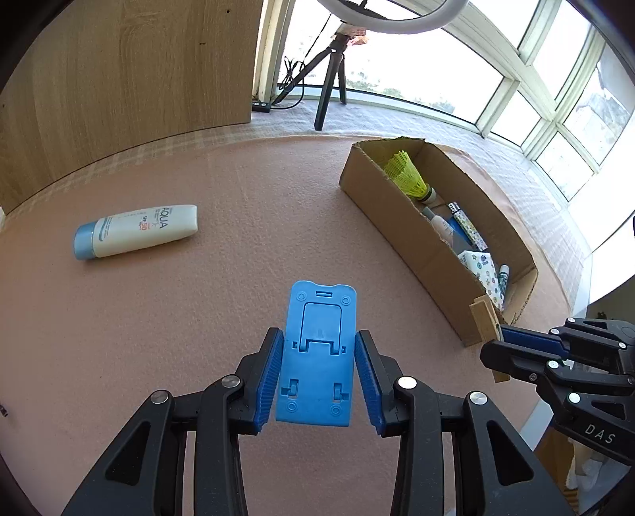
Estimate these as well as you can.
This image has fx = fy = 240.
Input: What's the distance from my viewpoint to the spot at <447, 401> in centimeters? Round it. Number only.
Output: 7
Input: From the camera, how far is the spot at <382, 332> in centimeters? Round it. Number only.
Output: 21
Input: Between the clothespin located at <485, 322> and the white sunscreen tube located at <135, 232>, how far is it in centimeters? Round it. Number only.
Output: 28
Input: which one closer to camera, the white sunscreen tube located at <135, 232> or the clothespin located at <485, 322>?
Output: clothespin
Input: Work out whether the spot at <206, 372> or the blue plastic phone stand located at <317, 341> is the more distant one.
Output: spot at <206, 372>
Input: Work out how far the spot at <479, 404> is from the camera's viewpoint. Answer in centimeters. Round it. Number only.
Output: 6
